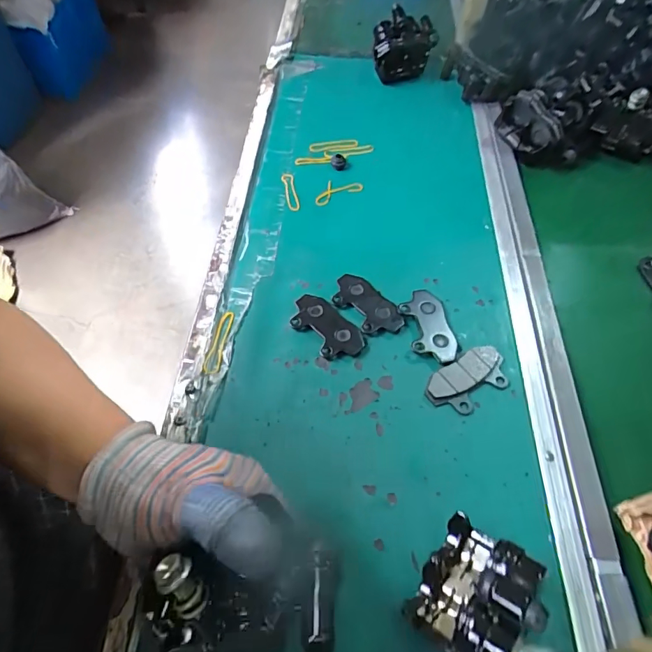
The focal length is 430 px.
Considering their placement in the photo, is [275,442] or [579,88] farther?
[579,88]

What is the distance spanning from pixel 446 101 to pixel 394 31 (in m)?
0.116

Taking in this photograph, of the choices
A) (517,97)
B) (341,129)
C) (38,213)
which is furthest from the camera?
(38,213)

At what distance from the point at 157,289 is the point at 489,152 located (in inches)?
43.53

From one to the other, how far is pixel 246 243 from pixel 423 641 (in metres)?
0.350

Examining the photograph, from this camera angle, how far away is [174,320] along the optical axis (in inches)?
51.07

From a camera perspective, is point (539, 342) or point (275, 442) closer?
point (275, 442)

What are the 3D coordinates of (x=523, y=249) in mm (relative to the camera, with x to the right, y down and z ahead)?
(197, -76, 428)

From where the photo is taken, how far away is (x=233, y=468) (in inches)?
9.09

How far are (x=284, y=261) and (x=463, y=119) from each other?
1.161 feet

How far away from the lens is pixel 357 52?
66.8cm

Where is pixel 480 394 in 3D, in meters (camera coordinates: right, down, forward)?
(0.123, 0.054, 0.344)

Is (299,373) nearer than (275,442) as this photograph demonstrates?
No

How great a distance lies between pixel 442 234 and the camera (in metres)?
0.488

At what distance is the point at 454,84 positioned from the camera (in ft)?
2.019

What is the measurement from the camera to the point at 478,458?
1.045ft

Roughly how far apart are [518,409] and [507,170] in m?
0.312

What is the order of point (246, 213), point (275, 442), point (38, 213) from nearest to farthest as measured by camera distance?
point (275, 442) < point (246, 213) < point (38, 213)

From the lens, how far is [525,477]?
30.9cm

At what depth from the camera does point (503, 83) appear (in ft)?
1.823

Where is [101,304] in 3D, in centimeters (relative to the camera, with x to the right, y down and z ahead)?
(-68.0, -6.7, 130.4)

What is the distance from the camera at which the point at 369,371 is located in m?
0.357

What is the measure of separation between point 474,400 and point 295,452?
146 millimetres
